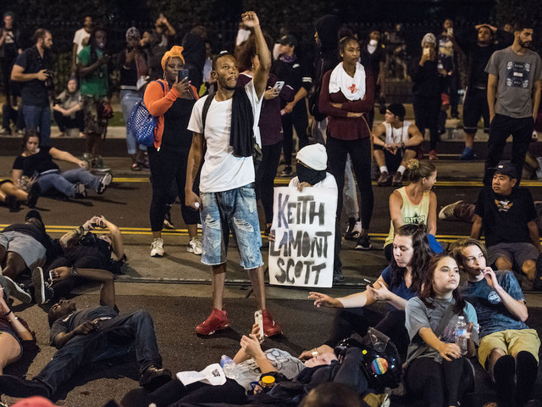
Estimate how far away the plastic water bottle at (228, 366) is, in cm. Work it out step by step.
Opposite edges: (223, 354), (234, 378)
Actual size ≈ 18.1 cm
Apparent size = √((234 - 223)² + (378 - 354)²) = 26 px
Focal length ≈ 870 px
Depth = focal length · actual size / apparent size = 870 · 18.1 / 26 = 605.7 cm
